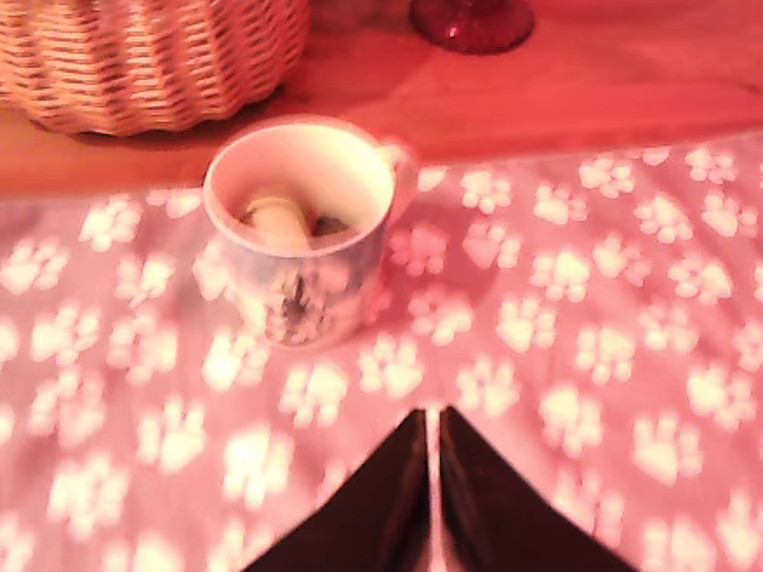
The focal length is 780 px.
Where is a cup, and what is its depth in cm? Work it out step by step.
Pixel: (299, 296)
Endpoints: (255, 331), (333, 120)
Span in pixels = sqrt((333 - 255)^2 + (331 - 120)^2) = 225 px
Actual span: about 10.7 cm
Distance = focal length * actual span / span in pixels = 780 * 10.7 / 225 = 37.1 cm
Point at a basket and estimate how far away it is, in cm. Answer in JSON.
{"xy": [164, 39], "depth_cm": 40.9}
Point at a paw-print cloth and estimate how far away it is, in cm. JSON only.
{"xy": [694, 334], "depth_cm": 40.3}
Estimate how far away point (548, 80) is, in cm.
53.9
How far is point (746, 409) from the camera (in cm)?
37.6
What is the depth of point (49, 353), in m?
0.37
